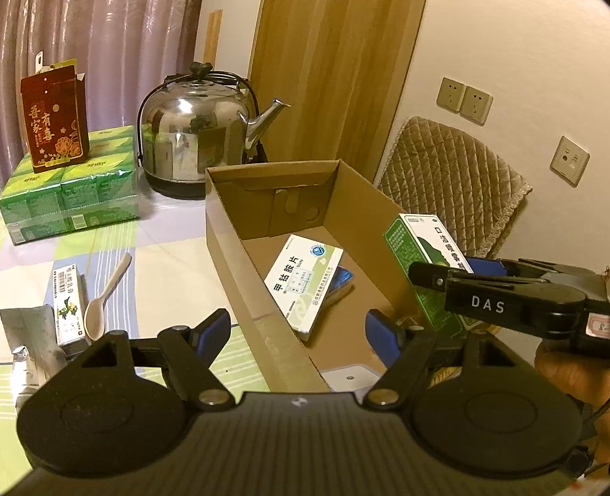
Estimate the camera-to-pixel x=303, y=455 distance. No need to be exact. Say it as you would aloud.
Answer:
Four centimetres.
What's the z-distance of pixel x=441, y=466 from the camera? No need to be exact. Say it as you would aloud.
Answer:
Four centimetres.
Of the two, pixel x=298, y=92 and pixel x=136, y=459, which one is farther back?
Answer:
Pixel x=298, y=92.
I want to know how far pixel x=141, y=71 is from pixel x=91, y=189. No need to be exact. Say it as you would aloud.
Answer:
One hundred seven centimetres.
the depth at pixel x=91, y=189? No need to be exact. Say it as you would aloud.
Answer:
Thirty-five centimetres.
